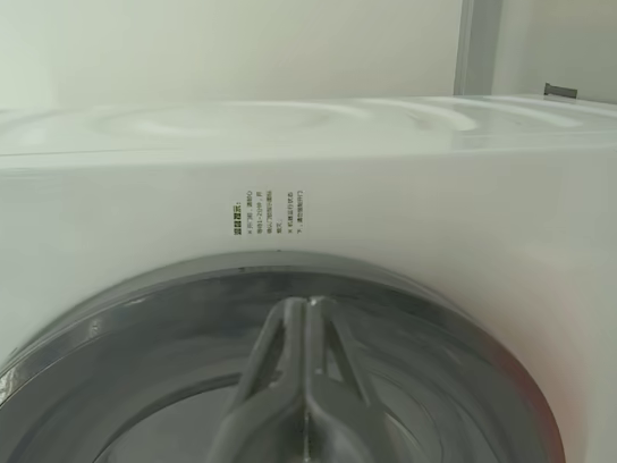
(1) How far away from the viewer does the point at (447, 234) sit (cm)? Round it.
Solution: around 40 cm
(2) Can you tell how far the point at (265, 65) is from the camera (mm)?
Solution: around 983 mm
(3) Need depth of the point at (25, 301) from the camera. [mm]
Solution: around 377 mm
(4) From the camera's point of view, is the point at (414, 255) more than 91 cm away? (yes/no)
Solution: no
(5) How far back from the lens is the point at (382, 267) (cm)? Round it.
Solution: around 40 cm
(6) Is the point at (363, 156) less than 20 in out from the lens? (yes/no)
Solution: yes
